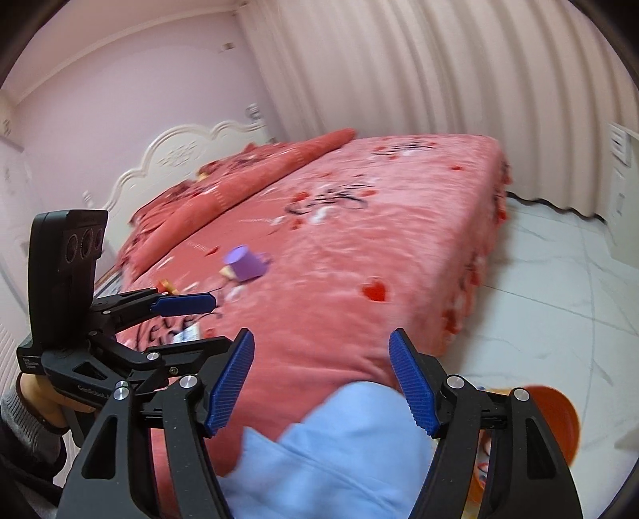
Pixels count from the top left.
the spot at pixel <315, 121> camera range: 200.6 centimeters
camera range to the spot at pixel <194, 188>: 158.2 centimeters
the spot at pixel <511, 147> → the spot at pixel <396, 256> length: 148.0 centimeters
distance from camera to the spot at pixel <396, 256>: 42.0 centimeters
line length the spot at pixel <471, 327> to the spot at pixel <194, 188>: 187.6 centimeters
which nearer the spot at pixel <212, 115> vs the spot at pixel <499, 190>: the spot at pixel <499, 190>
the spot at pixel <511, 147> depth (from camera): 106.5 centimeters
